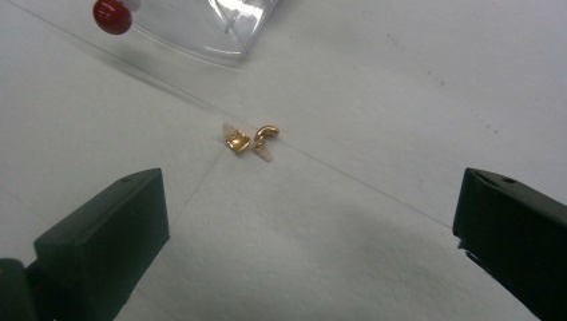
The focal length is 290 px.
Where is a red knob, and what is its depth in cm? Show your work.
Pixel: (112, 16)
Endpoints: (94, 17), (131, 17)
Apparent span = 131 − 94 = 37 px
Physical span ≈ 1.7 cm
Distance from the camera = focal length × physical span ÷ apparent span = 290 × 1.7 ÷ 37 = 13.3 cm
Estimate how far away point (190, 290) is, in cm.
12.7
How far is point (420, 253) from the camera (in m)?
0.127
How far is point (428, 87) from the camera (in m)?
0.153
